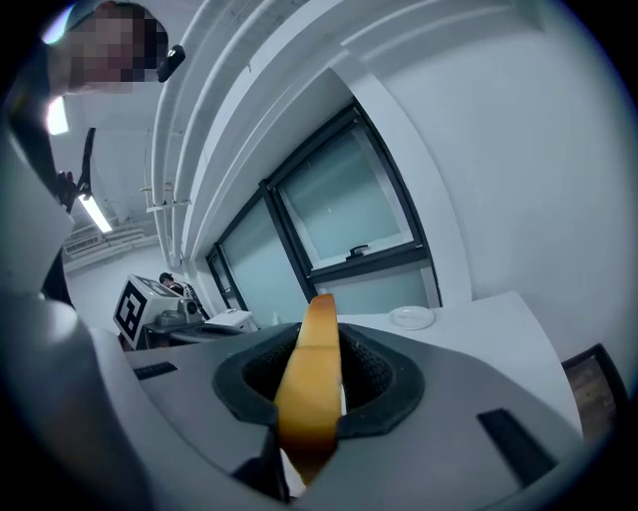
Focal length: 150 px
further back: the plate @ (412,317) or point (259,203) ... point (259,203)
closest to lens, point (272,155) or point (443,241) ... point (443,241)
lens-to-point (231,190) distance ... 40.5 inches
